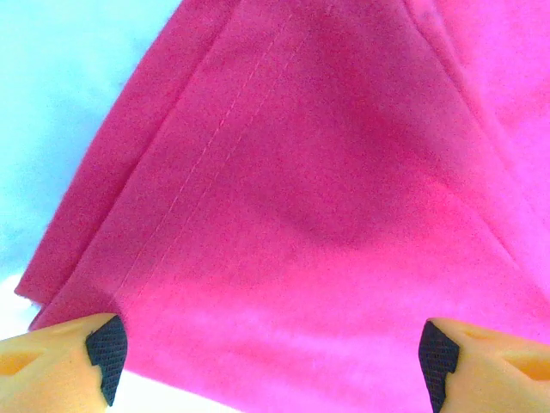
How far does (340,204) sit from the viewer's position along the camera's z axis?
114 millimetres

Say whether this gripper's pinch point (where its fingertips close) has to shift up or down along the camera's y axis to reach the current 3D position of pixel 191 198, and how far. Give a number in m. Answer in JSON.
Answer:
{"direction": "up", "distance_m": 0.038}

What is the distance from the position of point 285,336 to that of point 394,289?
0.044 meters

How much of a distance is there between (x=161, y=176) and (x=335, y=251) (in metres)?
0.062

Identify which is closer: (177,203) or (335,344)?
(177,203)

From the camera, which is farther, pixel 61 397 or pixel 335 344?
pixel 335 344

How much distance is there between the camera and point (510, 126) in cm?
12.6

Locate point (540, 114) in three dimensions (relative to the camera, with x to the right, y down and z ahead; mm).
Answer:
(103, -36, 128)

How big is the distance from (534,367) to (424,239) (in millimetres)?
57

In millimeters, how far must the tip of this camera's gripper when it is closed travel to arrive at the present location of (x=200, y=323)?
28

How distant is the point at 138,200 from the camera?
9.8 centimetres

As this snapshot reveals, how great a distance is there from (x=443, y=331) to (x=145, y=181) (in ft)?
0.292

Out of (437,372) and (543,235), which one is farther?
(543,235)

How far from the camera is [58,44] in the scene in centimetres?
8.9

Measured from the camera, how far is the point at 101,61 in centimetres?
9.2

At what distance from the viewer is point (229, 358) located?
4.53 inches

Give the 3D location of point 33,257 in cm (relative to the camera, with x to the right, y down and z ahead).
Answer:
(-6.6, 1.4, 9.4)

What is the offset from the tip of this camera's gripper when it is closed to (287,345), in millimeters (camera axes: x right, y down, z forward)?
(6, 14, 25)

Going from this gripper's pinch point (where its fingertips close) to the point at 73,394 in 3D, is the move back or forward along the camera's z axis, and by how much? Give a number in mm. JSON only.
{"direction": "back", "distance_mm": 21}

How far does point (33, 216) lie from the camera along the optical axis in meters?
0.096

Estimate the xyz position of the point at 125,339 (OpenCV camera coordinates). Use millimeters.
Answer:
(-41, 37, 96)

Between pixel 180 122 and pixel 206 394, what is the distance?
0.091 m

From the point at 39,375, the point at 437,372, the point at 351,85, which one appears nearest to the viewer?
the point at 39,375

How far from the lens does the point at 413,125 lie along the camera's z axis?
11.3cm

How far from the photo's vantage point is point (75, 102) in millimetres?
93

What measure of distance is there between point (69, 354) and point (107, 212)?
1.58 inches

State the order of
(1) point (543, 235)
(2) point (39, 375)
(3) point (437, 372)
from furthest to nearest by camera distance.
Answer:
1. (1) point (543, 235)
2. (3) point (437, 372)
3. (2) point (39, 375)
